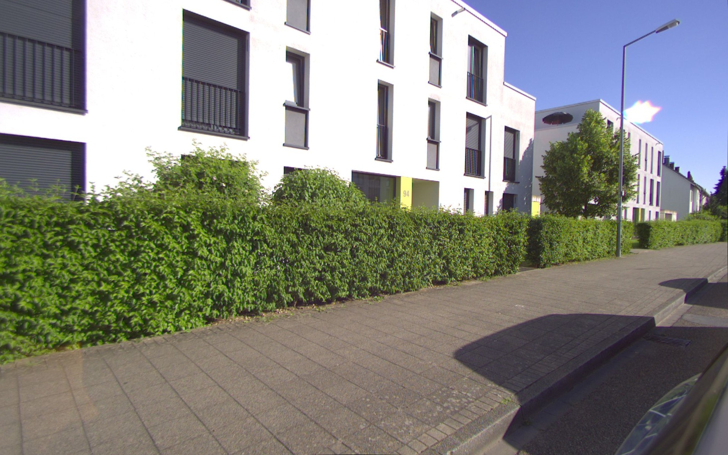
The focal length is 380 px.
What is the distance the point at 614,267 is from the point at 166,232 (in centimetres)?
1198

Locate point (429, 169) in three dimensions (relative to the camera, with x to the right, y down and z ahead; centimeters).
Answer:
(243, -179, 1294)

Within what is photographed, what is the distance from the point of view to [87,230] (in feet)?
12.3

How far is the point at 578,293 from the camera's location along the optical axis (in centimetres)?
726

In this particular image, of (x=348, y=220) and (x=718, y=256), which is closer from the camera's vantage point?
(x=348, y=220)

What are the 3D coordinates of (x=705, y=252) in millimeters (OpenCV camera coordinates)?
(15940, 1315, 17308)

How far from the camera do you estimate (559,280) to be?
853cm

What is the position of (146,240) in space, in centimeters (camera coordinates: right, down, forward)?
(-227, 18, 402)

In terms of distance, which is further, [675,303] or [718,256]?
[718,256]

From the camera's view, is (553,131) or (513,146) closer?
(513,146)

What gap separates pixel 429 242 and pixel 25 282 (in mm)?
5892

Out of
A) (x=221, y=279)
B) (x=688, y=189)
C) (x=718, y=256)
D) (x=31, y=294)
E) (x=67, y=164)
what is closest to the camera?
(x=31, y=294)

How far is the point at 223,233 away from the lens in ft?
15.3

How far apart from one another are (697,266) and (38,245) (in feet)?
54.3

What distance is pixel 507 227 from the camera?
30.1 ft

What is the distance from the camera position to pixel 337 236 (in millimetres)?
5753

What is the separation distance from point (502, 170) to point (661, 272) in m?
6.99

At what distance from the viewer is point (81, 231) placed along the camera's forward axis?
3.69m

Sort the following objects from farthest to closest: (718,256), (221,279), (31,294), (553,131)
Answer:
(553,131) → (718,256) → (221,279) → (31,294)

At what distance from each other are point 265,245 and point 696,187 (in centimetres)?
6443

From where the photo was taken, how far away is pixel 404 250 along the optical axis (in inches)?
266

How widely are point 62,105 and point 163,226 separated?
4087 millimetres

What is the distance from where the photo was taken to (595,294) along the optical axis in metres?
7.16
